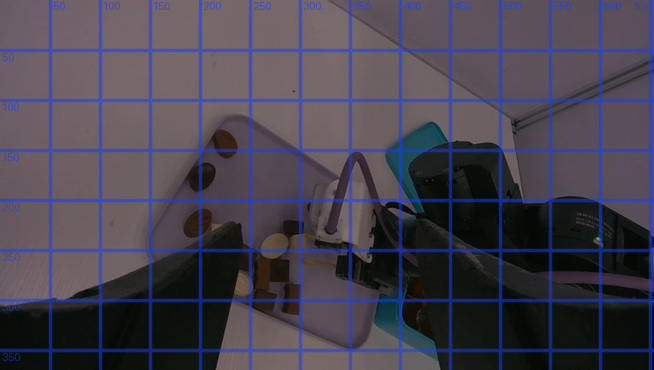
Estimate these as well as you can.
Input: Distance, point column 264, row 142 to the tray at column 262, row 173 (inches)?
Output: ~1.8 inches
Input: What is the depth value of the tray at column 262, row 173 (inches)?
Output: ~17.4 inches
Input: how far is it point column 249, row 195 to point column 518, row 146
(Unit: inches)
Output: ~33.6 inches
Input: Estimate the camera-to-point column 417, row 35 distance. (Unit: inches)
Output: ~28.9 inches
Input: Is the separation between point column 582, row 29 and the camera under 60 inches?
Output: yes
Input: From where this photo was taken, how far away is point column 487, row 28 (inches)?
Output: ~27.6 inches
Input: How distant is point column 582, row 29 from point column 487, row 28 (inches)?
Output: ~7.6 inches
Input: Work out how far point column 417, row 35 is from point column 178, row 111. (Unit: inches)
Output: ~21.8 inches
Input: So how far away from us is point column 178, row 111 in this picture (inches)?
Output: ~16.0 inches
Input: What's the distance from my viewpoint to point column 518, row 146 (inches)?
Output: ~37.9 inches
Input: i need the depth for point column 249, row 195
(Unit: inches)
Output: ~16.6 inches
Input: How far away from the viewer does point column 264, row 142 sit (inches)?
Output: ~18.0 inches
